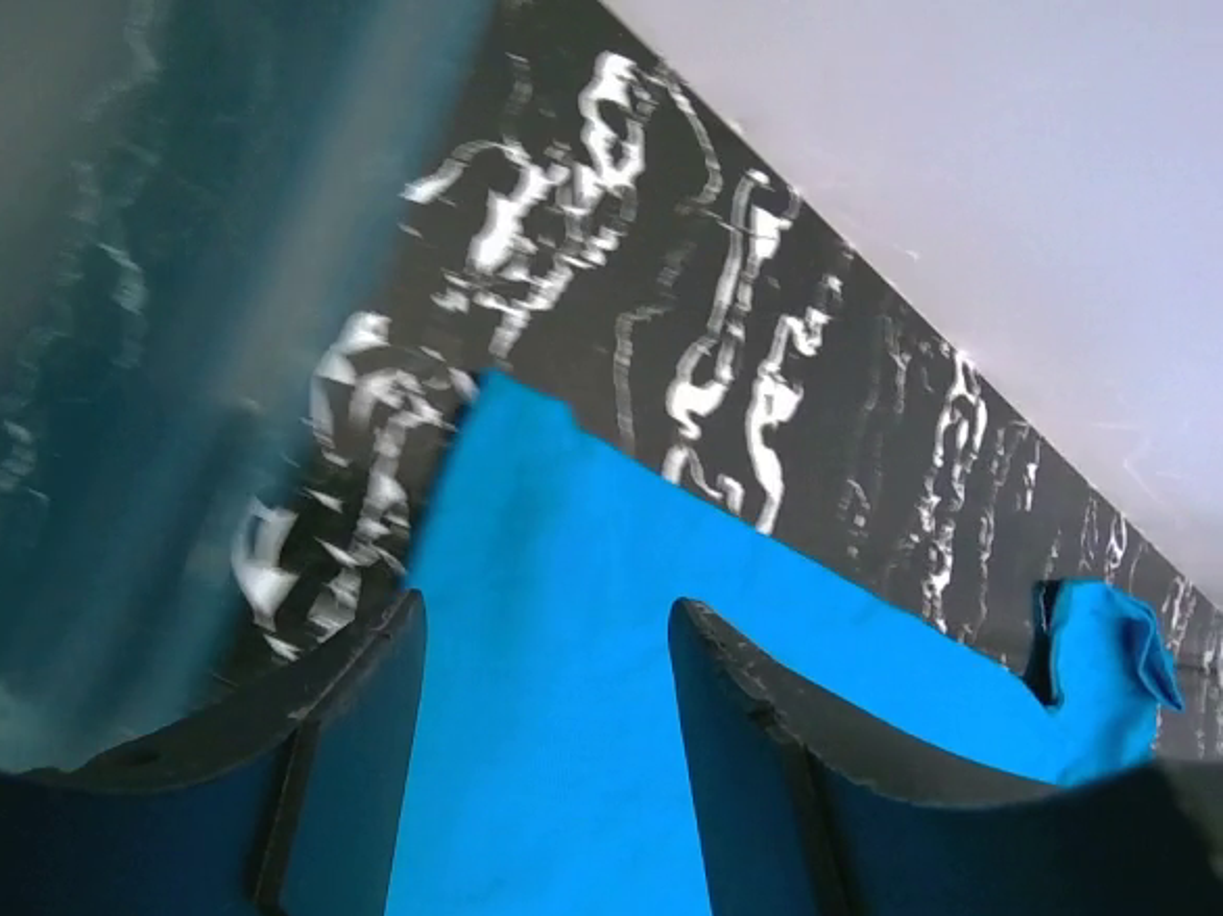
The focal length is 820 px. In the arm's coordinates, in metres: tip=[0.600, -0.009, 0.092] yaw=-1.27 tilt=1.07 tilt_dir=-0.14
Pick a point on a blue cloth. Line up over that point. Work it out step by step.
Blue cloth: pixel (547, 871)
Spot straight below the gripper: (376, 593)
Error right in the image ≈ 0.056 m
Error up in the image ≈ -0.081 m
Image right, in the arm's axes = (cos(yaw), sin(yaw)) = (cos(-1.27), sin(-1.27)) = (0.296, -0.955)
Image up, in the arm's axes = (-sin(yaw), cos(yaw)) = (0.955, 0.296)
Move = error right × image right + error up × image up = 0.056 × (0.296, -0.955) + (-0.081) × (0.955, 0.296) = (-0.061, -0.077) m
New position = tip + move = (0.600, -0.009) + (-0.061, -0.077) = (0.539, -0.086) m
Length of the move = √((-0.061)² + (-0.077)²) = 0.098 m
Lined up to begin with (within 0.02 m)? 0.098 ≥ 0.02, so no
